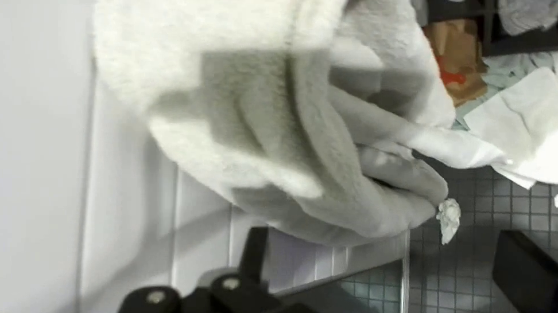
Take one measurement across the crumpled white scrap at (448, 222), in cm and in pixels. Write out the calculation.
Physical size: about 15.5 cm
Endpoints: (448, 198), (448, 243)
Apparent size = 243 - 198 = 45 px
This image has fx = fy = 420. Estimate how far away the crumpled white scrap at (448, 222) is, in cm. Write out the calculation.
Depth = focal length * physical size / apparent size = 420 * 15.5 / 45 = 144.7 cm
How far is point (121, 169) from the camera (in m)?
0.251
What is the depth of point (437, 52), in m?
1.127
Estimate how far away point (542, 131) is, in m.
1.265
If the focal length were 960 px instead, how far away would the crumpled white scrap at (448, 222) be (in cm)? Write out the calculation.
Depth = focal length * physical size / apparent size = 960 * 15.5 / 45 = 330.7 cm
